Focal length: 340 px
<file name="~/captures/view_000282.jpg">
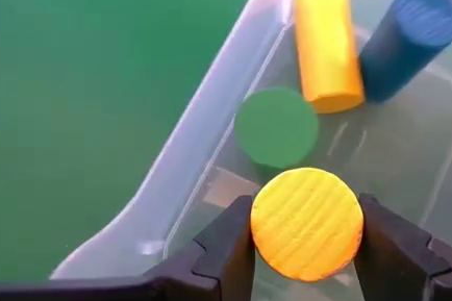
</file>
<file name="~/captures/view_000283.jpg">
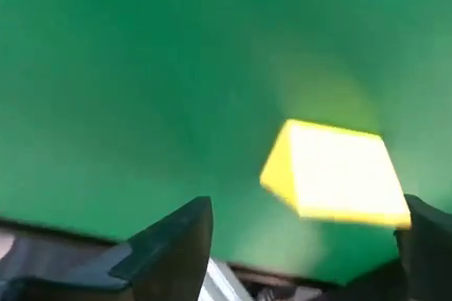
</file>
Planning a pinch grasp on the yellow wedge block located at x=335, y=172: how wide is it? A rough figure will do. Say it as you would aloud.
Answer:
four centimetres
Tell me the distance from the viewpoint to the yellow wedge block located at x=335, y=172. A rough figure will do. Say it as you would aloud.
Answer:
ten centimetres
